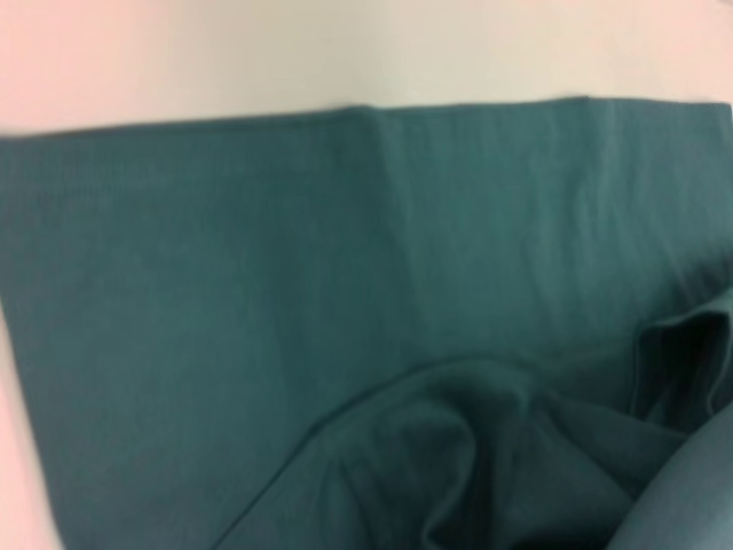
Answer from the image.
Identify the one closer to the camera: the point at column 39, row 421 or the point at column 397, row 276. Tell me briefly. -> The point at column 39, row 421.
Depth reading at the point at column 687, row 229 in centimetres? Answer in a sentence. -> Its depth is about 47.1 centimetres.
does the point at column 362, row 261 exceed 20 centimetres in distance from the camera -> Yes
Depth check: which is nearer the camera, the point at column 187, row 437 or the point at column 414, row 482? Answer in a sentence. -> The point at column 187, row 437 is nearer.
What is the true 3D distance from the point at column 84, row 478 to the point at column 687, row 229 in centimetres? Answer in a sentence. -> It's about 40.3 centimetres.
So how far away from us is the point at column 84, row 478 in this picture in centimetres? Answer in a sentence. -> It's 23.4 centimetres away.
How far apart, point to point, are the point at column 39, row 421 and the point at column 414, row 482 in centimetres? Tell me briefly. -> ~14.9 centimetres
